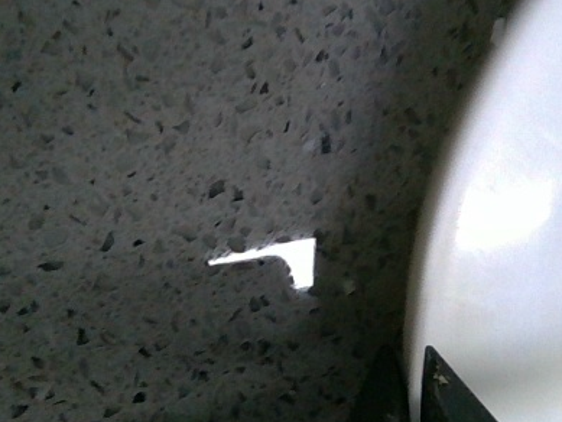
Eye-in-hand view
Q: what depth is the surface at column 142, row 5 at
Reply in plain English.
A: The depth is 8.7 cm.
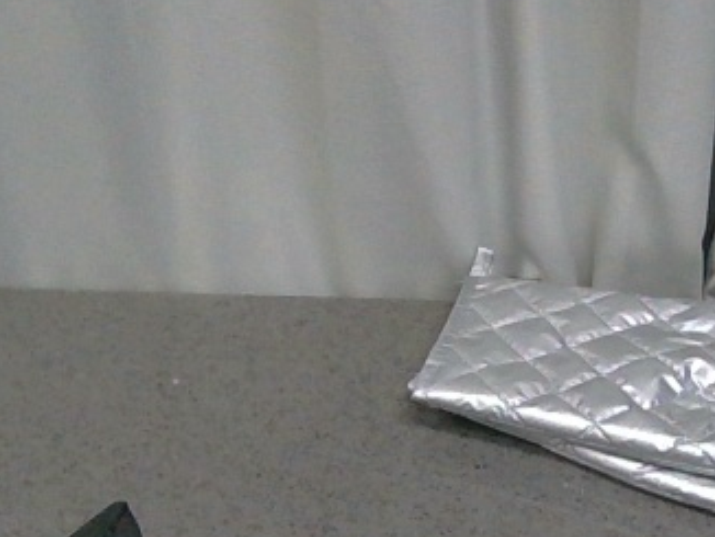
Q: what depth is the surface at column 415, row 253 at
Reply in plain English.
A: The depth is 64.3 cm.
